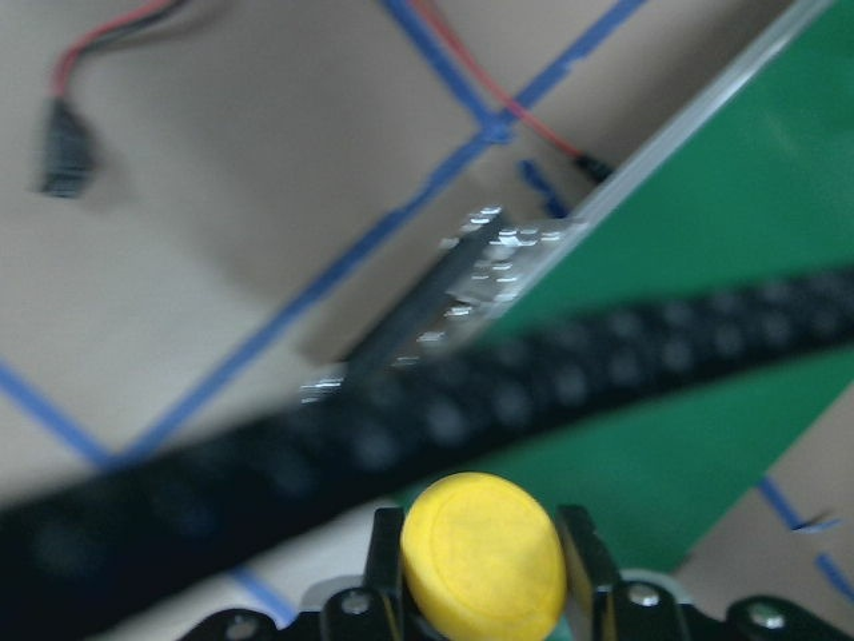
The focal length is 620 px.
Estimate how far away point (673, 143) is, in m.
0.254
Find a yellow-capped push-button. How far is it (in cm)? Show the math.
Pixel: (485, 570)
Edge pixels: (403, 556), (562, 556)
Apparent size = 562 − 403 = 159 px
Physical size ≈ 3.7 cm
Distance = focal length × physical size ÷ apparent size = 620 × 3.7 ÷ 159 = 14.4 cm
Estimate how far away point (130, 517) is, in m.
0.157
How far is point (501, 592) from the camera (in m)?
0.135
